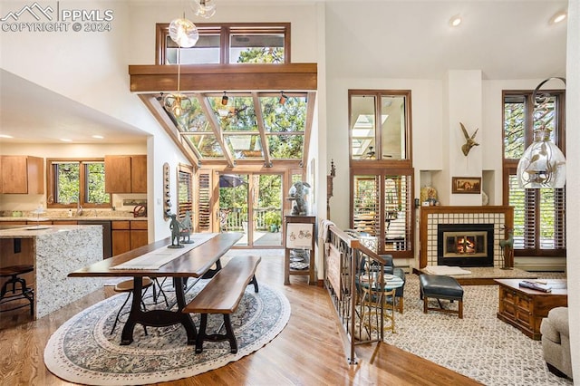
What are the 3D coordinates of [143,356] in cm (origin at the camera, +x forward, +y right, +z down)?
(219, -124, 139)

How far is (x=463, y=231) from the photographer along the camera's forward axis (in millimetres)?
5008

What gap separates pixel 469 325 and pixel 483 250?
8.92ft

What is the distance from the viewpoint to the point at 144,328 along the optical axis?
2.57 meters

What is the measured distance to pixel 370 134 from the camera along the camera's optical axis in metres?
5.43

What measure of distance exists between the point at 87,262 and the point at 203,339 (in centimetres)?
257

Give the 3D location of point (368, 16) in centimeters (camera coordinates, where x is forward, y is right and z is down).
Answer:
(421, 128, -288)

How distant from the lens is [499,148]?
5258mm

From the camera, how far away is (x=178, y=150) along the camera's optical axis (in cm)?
562

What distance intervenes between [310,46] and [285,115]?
4.22 feet

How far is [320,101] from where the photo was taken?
153 inches

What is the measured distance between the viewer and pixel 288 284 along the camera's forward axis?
388cm

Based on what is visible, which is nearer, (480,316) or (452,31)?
(480,316)

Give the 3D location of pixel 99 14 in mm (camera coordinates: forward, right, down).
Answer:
(3494, -2590, -2430)

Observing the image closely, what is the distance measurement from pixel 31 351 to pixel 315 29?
5.09 meters

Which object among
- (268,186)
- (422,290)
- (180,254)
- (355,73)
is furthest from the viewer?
(268,186)

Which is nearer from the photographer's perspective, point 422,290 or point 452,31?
point 422,290

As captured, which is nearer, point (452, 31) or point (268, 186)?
point (452, 31)

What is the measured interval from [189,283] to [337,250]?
2.59 meters

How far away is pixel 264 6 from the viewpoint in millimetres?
4023

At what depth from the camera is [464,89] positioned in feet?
16.5

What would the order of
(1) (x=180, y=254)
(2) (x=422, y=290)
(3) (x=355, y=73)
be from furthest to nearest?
(3) (x=355, y=73), (2) (x=422, y=290), (1) (x=180, y=254)

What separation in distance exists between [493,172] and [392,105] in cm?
247
